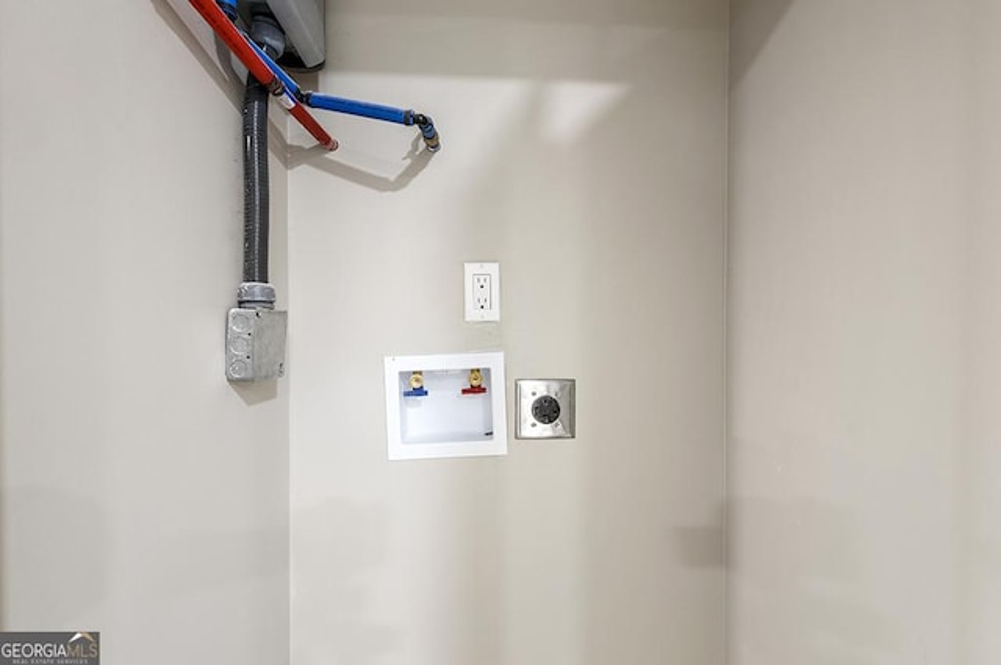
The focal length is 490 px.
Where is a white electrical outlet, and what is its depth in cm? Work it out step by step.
Location: (482, 291)
Endpoints: (482, 263), (482, 319)
Size in the image = 319 - 263 = 56 px
True size ≈ 11.3 cm
Depth = focal length · true size / size in the image = 490 · 11.3 / 56 = 98.9 cm
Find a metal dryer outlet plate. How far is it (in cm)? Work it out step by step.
Location: (546, 409)
Endpoints: (530, 437), (562, 379)
Size in the image = √((562 - 530)² + (437 - 379)²) = 66 px
True size ≈ 13.4 cm
Depth = focal length · true size / size in the image = 490 · 13.4 / 66 = 99.5 cm
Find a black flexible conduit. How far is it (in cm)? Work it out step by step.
Location: (255, 182)
Endpoints: (255, 79), (255, 280)
Size in the image = 280 - 79 = 201 px
True size ≈ 32.5 cm
Depth = focal length · true size / size in the image = 490 · 32.5 / 201 = 79.2 cm
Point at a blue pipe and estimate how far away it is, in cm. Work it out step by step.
Location: (354, 104)
Endpoints: (247, 41), (440, 141)
Size in the image = √((440 - 247)² + (141 - 41)²) = 217 px
True size ≈ 39.1 cm
Depth = focal length · true size / size in the image = 490 · 39.1 / 217 = 88.3 cm
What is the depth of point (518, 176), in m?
0.983
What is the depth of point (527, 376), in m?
0.996
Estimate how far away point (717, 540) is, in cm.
101.8
